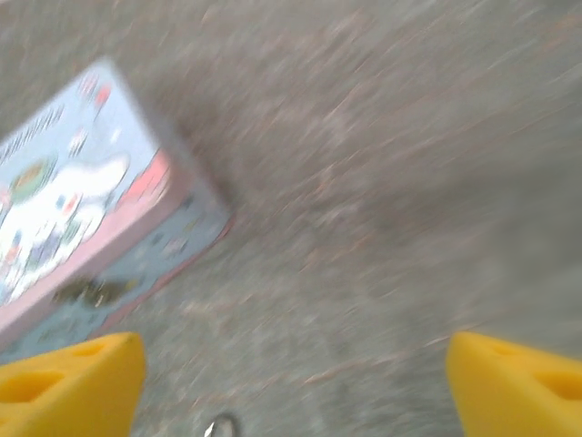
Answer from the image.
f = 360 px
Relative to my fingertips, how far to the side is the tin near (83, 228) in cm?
Close to 11.7 cm left.

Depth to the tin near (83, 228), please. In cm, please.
Around 19.4 cm.

